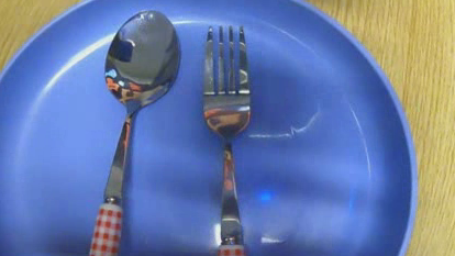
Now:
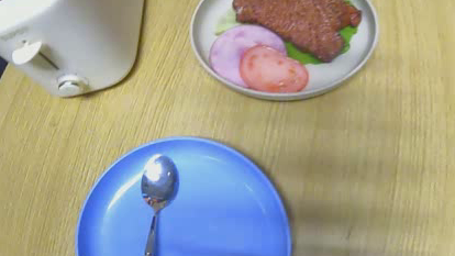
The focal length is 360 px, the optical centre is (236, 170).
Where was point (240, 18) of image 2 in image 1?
out of view
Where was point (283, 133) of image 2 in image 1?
[366, 8]
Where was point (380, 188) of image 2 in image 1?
out of view
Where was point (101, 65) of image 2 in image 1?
out of view
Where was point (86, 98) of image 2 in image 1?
out of view
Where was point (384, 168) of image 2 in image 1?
out of view
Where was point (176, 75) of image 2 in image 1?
out of view
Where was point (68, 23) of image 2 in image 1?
out of view
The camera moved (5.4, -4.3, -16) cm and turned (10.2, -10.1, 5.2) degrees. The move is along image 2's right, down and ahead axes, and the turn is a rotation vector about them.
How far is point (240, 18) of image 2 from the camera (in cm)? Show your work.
Same point in image 1: out of view, so can't triangulate
Depth: about 37.7 cm
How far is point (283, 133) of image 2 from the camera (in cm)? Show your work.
Same point in image 1: (366, 8)
Lens distortion: too large to triangulate
Depth: about 34.3 cm
